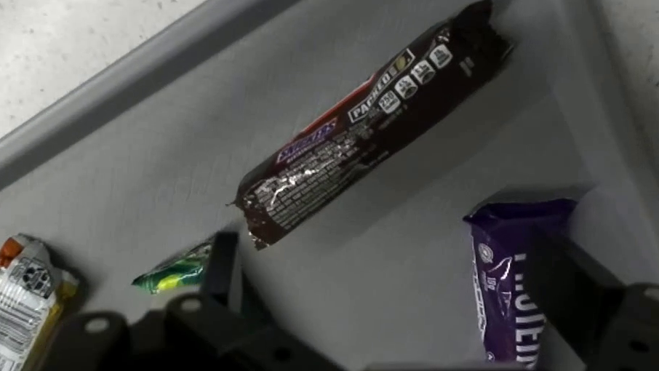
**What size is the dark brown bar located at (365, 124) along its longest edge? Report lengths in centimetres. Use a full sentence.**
From one end to the other, the dark brown bar located at (365, 124) is roughly 13.1 cm.

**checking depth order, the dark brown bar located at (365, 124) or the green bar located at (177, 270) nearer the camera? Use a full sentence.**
For the dark brown bar located at (365, 124) versus the green bar located at (177, 270), closer to the camera is the dark brown bar.

